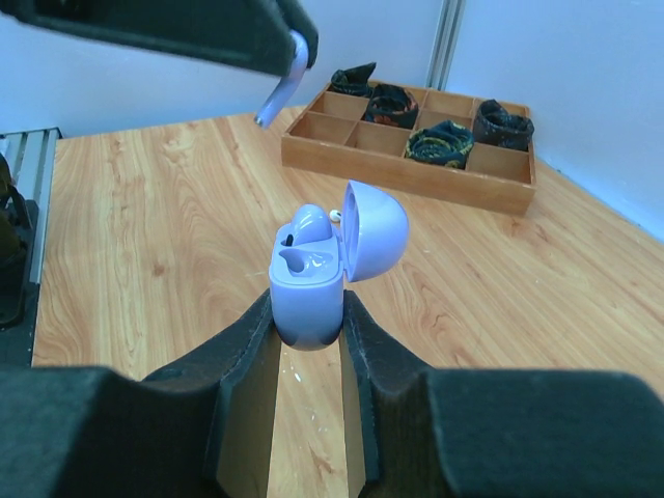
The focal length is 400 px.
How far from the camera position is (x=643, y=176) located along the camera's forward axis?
1.778 ft

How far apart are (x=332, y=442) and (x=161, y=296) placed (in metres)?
0.22

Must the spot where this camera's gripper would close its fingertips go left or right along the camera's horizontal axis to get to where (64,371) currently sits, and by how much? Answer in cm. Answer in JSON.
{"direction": "left", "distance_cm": 1.6}

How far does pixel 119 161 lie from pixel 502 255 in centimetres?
54.1

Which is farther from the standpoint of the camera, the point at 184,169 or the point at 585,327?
the point at 184,169

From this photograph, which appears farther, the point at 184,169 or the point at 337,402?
the point at 184,169

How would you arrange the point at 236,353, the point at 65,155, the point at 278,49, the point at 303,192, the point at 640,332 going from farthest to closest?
1. the point at 65,155
2. the point at 303,192
3. the point at 640,332
4. the point at 278,49
5. the point at 236,353

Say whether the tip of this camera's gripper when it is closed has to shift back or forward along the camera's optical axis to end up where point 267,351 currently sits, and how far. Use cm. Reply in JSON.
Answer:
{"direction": "back", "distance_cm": 4.3}

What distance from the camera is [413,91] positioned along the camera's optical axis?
720 mm

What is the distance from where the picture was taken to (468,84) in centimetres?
80.2

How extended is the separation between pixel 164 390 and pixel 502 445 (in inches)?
1.28

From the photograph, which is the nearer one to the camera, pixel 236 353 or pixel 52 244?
pixel 236 353

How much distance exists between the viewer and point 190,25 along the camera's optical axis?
0.406ft

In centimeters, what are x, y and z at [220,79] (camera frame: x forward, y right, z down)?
(69.0, -18.6, -28.7)

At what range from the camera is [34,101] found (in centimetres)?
61.0

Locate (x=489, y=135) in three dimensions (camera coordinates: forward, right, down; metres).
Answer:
(0.571, 0.228, -0.158)

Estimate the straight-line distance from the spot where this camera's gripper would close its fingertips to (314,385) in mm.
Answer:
220

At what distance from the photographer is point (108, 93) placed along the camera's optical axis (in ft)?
2.10

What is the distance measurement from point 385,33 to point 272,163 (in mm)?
375

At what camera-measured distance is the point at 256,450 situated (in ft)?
0.30

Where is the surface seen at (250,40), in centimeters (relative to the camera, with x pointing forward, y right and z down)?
(12.3, -2.4, -6.3)

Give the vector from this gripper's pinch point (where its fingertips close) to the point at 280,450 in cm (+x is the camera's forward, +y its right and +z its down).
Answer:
(15.6, -3.0, 13.6)

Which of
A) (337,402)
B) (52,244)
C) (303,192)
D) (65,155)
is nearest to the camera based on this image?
(337,402)

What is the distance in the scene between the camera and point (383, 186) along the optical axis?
22.40 inches

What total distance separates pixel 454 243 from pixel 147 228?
14.60 inches

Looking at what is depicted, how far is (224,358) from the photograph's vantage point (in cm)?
8.5

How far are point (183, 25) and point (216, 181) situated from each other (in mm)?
453
